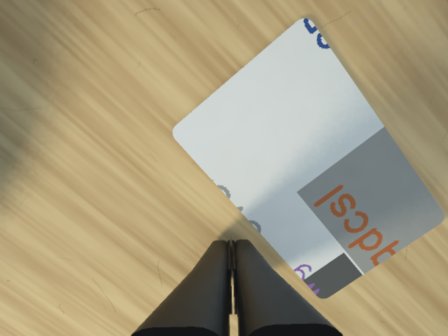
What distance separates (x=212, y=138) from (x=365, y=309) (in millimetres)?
90

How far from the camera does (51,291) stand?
0.126 metres

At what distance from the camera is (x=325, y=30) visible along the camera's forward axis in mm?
100

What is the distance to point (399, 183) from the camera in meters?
0.115

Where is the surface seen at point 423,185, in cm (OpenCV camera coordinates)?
(6.8, 0.6, 11.5)

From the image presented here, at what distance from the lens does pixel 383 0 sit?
98 mm

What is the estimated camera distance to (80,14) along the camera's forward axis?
0.097 meters

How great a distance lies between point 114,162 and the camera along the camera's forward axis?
111mm

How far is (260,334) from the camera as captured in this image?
0.062 m

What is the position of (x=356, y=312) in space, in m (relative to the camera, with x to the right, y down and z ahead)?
(0.052, 0.056, 0.132)

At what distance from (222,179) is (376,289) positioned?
0.074m

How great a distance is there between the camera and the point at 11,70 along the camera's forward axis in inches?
4.01

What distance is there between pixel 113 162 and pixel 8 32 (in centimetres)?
4.8

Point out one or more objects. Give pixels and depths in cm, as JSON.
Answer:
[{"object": "card", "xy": [310, 162], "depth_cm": 11.2}]
